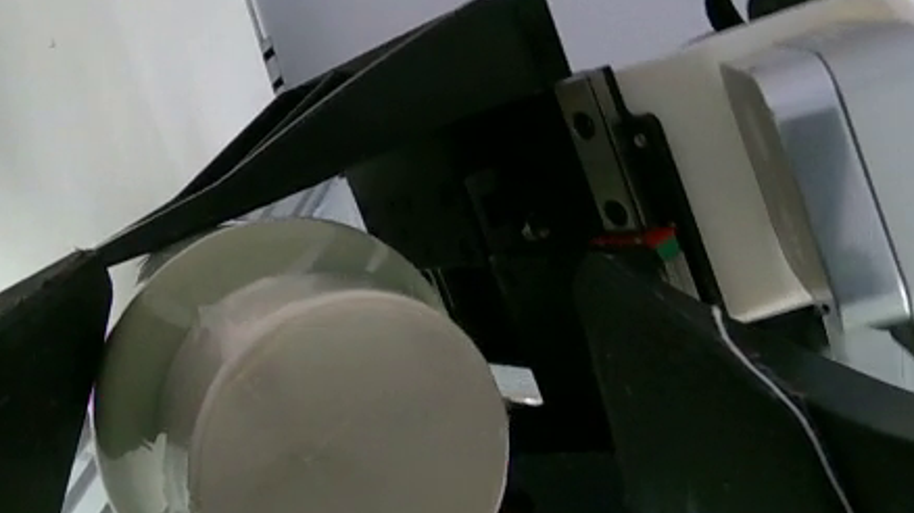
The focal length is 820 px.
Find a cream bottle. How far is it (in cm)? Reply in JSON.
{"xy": [316, 453], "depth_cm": 11.6}
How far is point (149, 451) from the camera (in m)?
0.14
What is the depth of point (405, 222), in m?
0.23
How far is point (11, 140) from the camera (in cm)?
42.3
